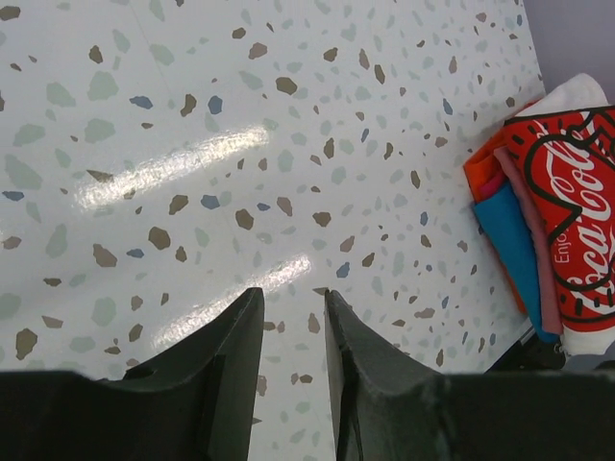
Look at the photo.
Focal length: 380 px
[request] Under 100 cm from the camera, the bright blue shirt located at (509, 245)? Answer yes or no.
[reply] Yes
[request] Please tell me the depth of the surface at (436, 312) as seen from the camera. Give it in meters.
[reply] Its depth is about 0.436 m.
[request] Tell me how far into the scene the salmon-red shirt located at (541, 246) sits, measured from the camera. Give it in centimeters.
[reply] Estimated at 41.6 cm.
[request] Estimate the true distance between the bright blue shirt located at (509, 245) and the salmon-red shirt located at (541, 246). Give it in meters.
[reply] Around 0.032 m.
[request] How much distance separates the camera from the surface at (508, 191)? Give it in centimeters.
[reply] Looks like 42.5 cm.
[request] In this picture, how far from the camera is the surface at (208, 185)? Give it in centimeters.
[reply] 31.1 cm from the camera.
